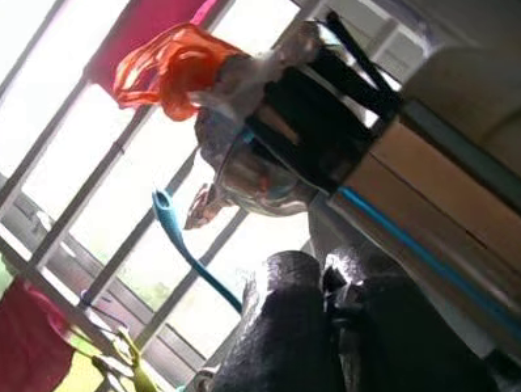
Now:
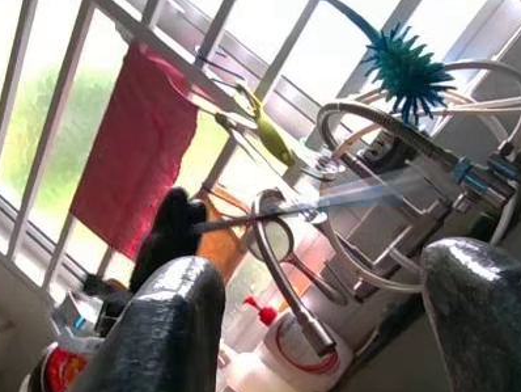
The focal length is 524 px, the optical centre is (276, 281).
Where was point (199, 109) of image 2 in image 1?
[76, 350]
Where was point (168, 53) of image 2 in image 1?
[52, 293]
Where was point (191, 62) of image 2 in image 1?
[75, 304]
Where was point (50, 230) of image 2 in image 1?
out of view
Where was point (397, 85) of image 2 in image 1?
hidden
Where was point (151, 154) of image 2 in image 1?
[16, 387]
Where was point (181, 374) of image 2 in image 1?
on the gripper
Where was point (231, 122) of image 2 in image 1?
[107, 366]
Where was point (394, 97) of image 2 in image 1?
hidden
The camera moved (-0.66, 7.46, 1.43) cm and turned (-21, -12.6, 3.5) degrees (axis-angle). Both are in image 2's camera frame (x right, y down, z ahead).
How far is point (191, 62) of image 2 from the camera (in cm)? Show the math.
Same point in image 1: (75, 304)
Lens distortion: small
Without the rotation = (75, 304) rotated by (21, 12.6, -3.5) degrees = (189, 119)
Shift in y = 119 − 62 = 57 px
Pixels from centre = 119 − 281 = -162 px
Depth = (focal length × move down − pixels from centre × move ahead) ÷ shift = (524 × 7.46 − (-162) × 1.43) ÷ 57 = (3909.04 − (-231.66)) ÷ 57 = 4140.7 ÷ 57 = 72.6 cm
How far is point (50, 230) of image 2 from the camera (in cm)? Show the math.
Same point in image 1: out of view, so can't triangulate
Depth ≈ 104.1 cm
